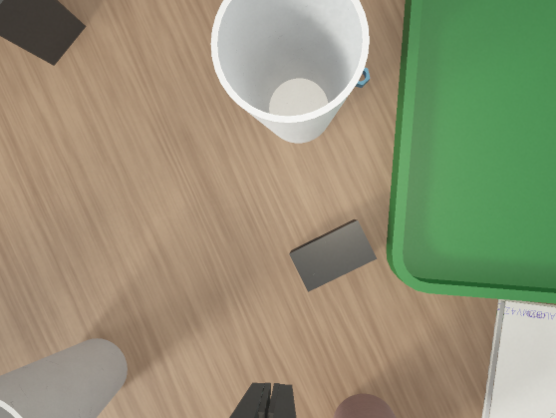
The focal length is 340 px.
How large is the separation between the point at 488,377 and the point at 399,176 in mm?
171

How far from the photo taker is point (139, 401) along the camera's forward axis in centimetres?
28.2

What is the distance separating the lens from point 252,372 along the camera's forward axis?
27.2 centimetres

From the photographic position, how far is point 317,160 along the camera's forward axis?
26.7 centimetres

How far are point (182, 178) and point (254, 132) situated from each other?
6.8cm

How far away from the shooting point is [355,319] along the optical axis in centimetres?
26.4

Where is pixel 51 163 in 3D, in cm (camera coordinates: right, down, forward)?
(-18.5, -3.7, 29.0)

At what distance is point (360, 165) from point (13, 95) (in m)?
0.288

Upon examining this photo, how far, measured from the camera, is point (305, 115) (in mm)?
160

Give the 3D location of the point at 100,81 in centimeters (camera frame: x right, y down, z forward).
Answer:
(-14.2, -10.2, 28.5)

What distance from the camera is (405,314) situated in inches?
10.23

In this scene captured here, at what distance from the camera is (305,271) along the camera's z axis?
24.5 cm

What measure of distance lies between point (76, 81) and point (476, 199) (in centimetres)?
32.8

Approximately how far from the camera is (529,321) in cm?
24.1
